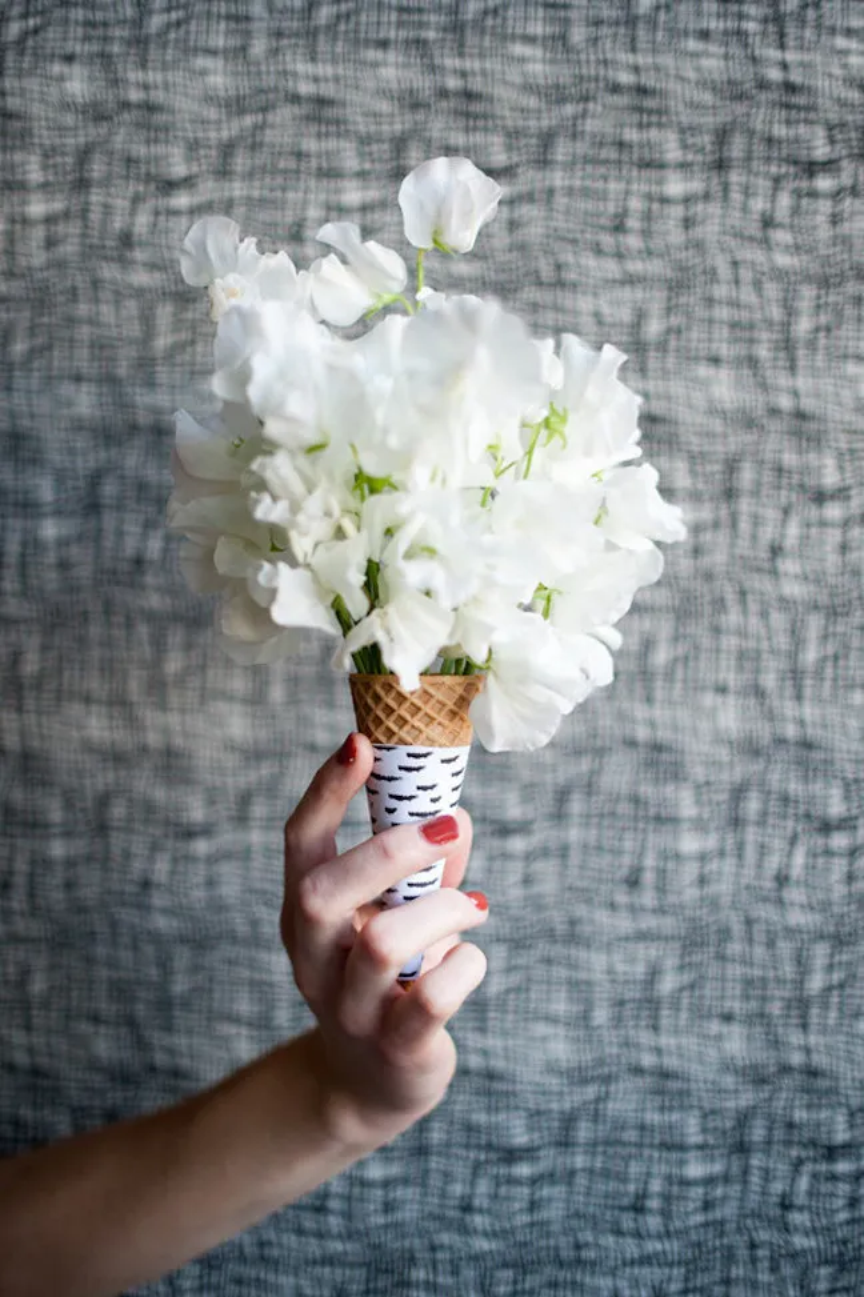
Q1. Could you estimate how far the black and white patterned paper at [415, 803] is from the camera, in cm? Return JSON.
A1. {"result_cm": 56.1}

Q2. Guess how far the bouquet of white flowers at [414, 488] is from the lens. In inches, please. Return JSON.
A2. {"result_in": 19.8}

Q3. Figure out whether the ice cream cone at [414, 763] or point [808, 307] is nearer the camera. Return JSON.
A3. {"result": "ice cream cone at [414, 763]"}

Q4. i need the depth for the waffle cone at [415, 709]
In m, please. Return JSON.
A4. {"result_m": 0.552}

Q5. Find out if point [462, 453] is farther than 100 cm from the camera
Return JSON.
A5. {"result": false}

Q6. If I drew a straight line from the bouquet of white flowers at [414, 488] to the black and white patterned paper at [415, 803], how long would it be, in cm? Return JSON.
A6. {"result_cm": 12.8}

